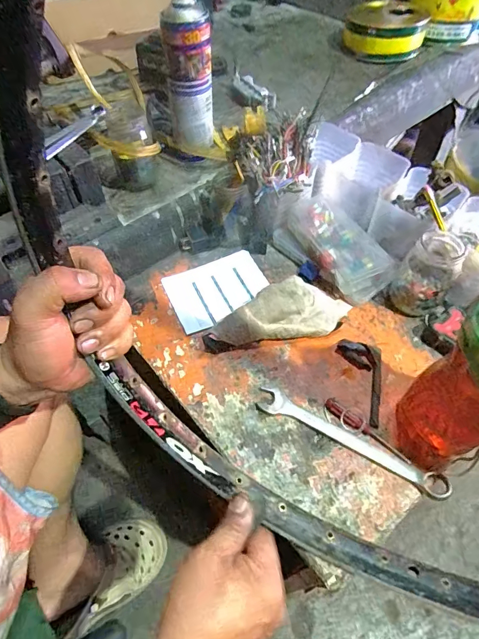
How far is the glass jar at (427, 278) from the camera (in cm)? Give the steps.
Edges: (453, 233), (400, 314)
Physical span parallel to the image plane ≈ 12.1 cm
Span in pixels = √((453 − 400)² + (314 − 233)²) = 97 px
Focal length ≈ 400 px
Distance from the camera = focal length × physical span ÷ span in pixels = 400 × 12.1 ÷ 97 = 49.9 cm
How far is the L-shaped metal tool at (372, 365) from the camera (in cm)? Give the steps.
Edges: (339, 341), (378, 428)
Physical span parallel to the image plane ≈ 11.2 cm
Span in pixels = √((378 − 339)² + (428 − 341)²) = 95 px
Distance from the camera = focal length × physical span ÷ span in pixels = 400 × 11.2 ÷ 95 = 47.2 cm
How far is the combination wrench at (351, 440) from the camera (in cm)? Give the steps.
Edges: (260, 390), (452, 487)
Physical span parallel to the image plane ≈ 23.1 cm
Span in pixels = √((452 − 260)² + (487 − 390)²) = 215 px
Distance from the camera = focal length × physical span ÷ span in pixels = 400 × 23.1 ÷ 215 = 43.0 cm
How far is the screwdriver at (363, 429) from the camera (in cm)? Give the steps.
Edges: (324, 404), (407, 460)
Physical span parallel to the image plane ≈ 10.9 cm
Span in pixels = √((407 − 324)² + (460 − 404)²) = 100 px
Distance from the camera = focal length × physical span ÷ span in pixels = 400 × 10.9 ÷ 100 = 43.6 cm
